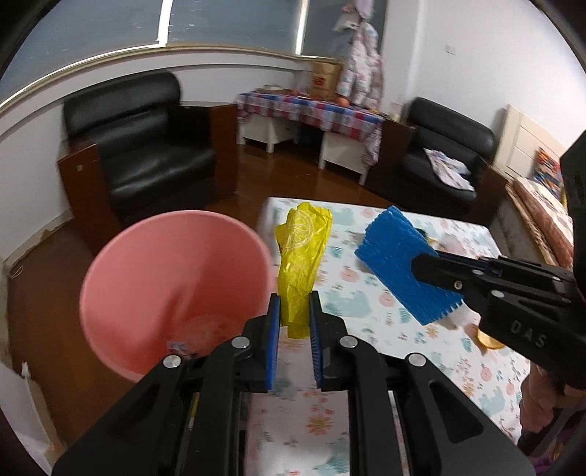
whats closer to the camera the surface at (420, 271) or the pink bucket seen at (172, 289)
Depth-wise, of the surface at (420, 271) and the pink bucket seen at (172, 289), the nearer is the surface at (420, 271).
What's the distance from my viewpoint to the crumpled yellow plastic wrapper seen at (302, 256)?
The distance between the camera and the crumpled yellow plastic wrapper seen at (302, 256) comes out to 14 cm.
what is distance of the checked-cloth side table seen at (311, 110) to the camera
The estimated depth of the checked-cloth side table seen at (311, 110) from the camera is 146 cm.
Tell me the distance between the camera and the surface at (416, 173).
Along the camera's viewing axis, the surface at (416, 173) is 122 cm out.
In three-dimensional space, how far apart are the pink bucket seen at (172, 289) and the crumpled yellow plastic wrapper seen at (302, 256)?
The real-world distance between the pink bucket seen at (172, 289) and the crumpled yellow plastic wrapper seen at (302, 256) is approximately 29 cm.
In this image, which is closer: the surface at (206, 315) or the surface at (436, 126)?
Of the surface at (206, 315) and the surface at (436, 126), the camera is closer to the surface at (206, 315).
